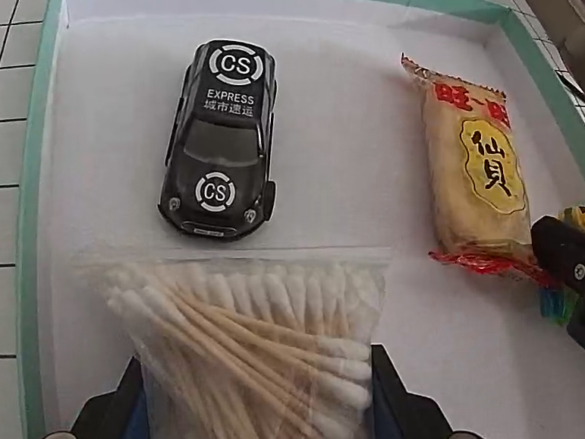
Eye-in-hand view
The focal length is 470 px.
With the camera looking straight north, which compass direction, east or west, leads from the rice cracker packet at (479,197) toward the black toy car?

west

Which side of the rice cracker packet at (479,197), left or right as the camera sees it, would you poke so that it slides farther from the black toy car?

left

